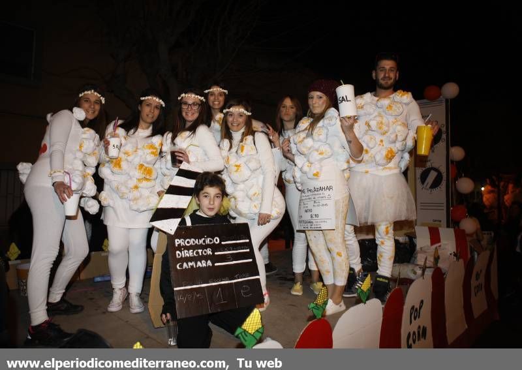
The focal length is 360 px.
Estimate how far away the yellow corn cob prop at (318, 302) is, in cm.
180.8
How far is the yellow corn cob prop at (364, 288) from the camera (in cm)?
206.8
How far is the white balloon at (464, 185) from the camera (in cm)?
664.1
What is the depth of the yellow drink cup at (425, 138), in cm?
305.1
